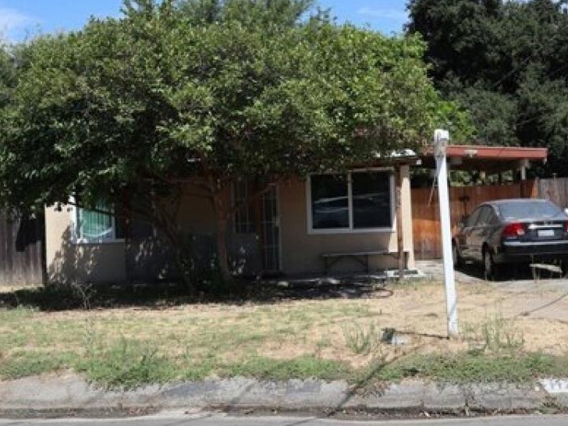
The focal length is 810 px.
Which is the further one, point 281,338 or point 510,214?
point 510,214

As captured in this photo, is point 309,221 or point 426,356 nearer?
point 426,356

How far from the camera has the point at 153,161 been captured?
1197 cm

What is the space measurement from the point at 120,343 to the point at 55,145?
3752mm

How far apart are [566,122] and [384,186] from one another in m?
14.8

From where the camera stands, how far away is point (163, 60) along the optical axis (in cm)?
1166

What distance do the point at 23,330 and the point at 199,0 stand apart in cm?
2104

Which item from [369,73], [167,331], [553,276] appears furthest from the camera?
[553,276]

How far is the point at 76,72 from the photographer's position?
1200cm

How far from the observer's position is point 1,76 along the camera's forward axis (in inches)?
1214

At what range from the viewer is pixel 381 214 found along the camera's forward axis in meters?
17.0

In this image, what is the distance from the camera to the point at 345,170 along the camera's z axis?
14.6 meters

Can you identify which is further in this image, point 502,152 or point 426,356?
point 502,152

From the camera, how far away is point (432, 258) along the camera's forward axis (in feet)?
67.0

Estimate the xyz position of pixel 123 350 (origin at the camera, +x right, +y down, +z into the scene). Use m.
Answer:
(-1.76, 1.51, 9.02)

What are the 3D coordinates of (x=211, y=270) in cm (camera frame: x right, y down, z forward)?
(-128, 101, 1439)

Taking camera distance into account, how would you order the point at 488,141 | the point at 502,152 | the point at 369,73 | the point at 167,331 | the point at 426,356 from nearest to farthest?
1. the point at 426,356
2. the point at 167,331
3. the point at 369,73
4. the point at 502,152
5. the point at 488,141

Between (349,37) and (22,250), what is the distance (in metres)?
8.43

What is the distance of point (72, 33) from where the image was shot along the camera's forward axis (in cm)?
1309

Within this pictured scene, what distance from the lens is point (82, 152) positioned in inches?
483

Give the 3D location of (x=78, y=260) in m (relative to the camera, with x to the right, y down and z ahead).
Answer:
(-4.26, 0.99, 17.02)

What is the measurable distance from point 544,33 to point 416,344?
2896 cm

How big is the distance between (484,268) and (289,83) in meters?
6.63
